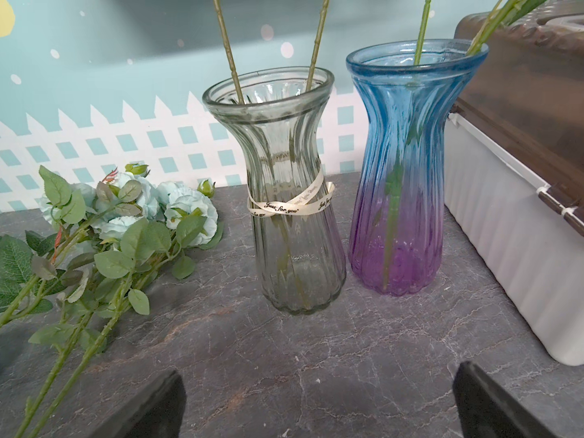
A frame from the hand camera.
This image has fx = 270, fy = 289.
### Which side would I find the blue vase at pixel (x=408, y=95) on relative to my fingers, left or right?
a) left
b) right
b

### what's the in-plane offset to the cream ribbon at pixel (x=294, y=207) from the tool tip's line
Left by 1.9 cm; up by 0.5 cm.

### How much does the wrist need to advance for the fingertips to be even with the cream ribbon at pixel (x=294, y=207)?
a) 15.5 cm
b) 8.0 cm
a

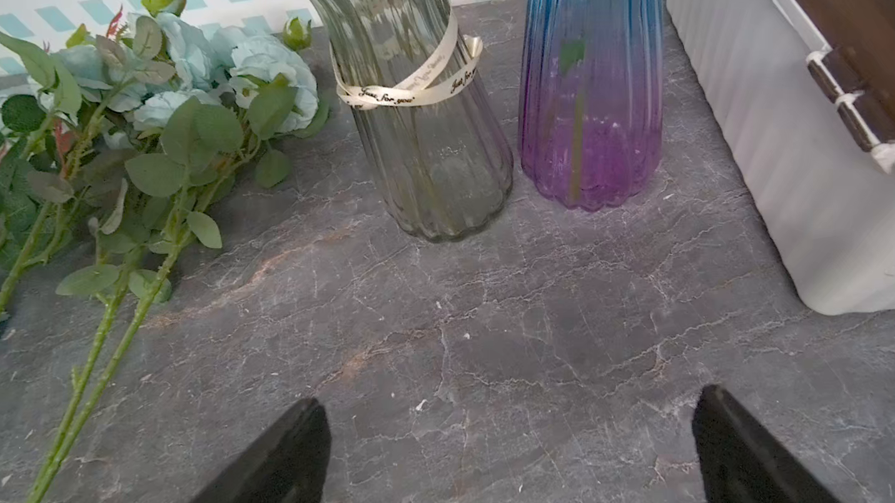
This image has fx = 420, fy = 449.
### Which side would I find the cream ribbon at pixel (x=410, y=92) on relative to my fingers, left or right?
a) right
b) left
b

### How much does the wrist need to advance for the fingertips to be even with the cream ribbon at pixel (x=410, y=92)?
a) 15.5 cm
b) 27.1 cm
a

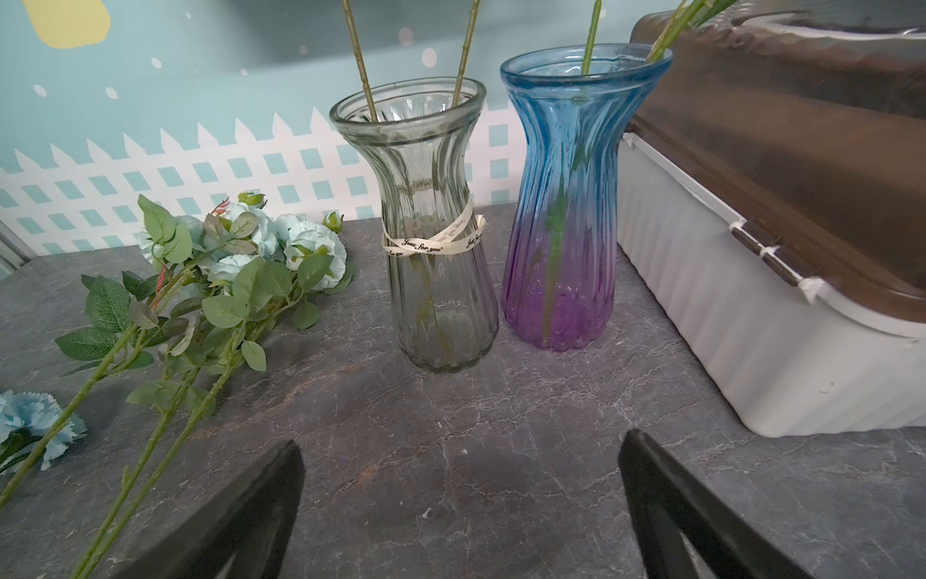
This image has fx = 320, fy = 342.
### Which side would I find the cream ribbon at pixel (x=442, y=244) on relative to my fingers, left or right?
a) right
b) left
b

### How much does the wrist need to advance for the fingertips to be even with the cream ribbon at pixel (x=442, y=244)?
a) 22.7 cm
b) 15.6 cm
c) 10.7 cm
b

